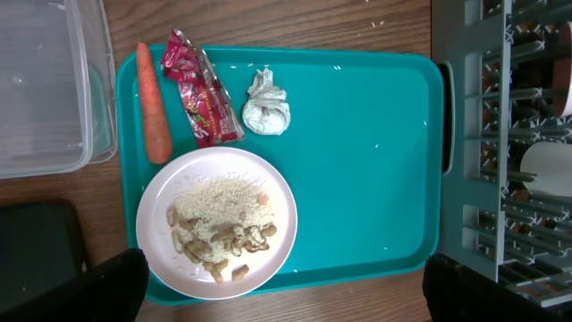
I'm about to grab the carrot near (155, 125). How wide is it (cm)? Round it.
Approx. 2 cm

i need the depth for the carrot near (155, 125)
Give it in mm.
Approx. 309 mm

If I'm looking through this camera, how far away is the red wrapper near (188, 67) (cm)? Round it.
Approx. 30 cm

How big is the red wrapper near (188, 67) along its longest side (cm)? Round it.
Approx. 12 cm

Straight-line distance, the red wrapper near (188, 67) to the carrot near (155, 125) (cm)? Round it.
Approx. 7 cm

